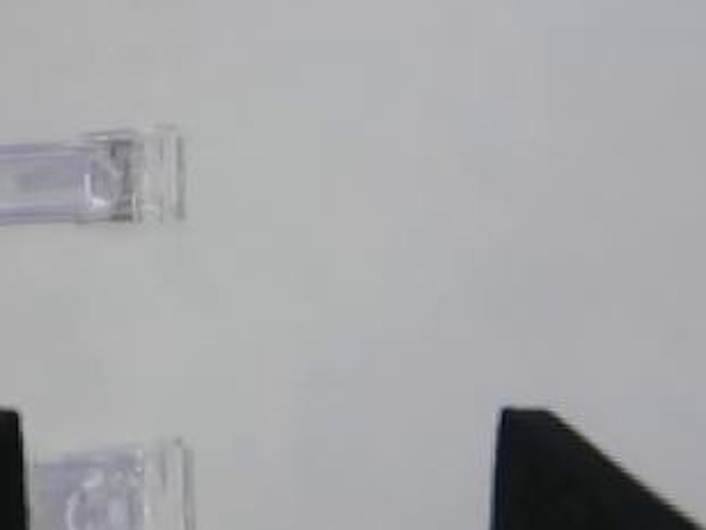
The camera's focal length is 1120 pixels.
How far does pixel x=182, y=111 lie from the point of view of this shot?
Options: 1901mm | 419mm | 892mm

419mm

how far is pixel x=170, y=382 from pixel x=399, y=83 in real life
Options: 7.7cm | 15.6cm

15.6cm

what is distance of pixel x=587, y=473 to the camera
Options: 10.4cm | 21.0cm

10.4cm

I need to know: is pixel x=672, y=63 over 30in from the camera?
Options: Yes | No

No

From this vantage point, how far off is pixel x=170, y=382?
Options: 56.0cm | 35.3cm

35.3cm

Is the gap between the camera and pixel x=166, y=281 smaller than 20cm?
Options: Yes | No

No

